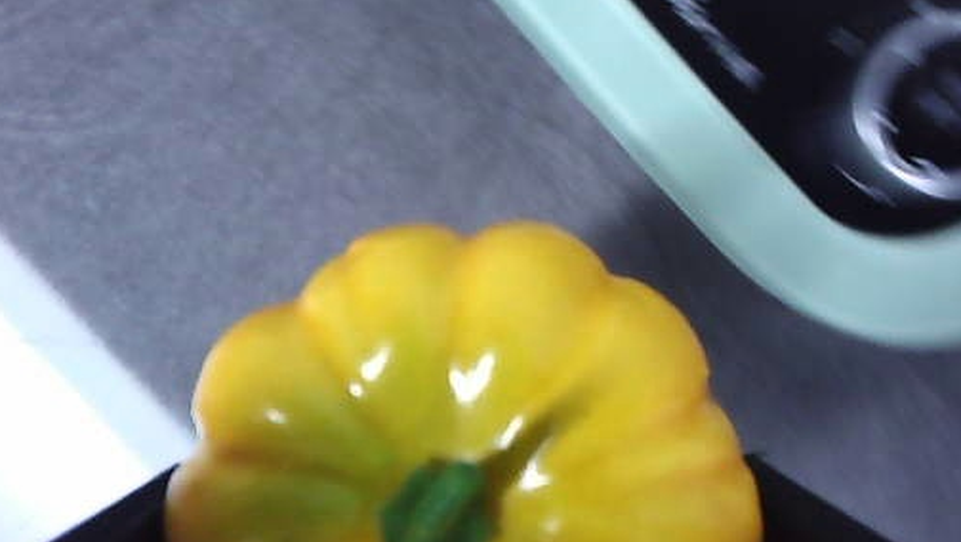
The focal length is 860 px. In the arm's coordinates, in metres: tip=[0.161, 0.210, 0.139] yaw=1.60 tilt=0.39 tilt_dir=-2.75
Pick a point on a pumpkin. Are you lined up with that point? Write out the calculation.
Pumpkin: pixel (468, 478)
Spot straight below the gripper: (467, 489)
Offset right in the picture ≈ 0.004 m
Offset up in the picture ≈ 0.009 m
Picture right, in the arm's axes = (cos(yaw), sin(yaw)) = (cos(1.60), sin(1.60)) = (-0.029, 1.000)
Picture up, in the arm's axes = (-sin(yaw), cos(yaw)) = (-1.000, -0.029)
Move = offset right · picture right + offset up · picture up = 0.004 · (-0.029, 1.000) + 0.009 · (-1.000, -0.029) = (-0.009, 0.004) m
New position = tip + move = (0.161, 0.210) + (-0.009, 0.004) = (0.152, 0.214) m
Length of the move = √((-0.009)² + 0.004²) = 0.010 m
Lined up (within 0.02 m)? 0.010 < 0.02, so yes
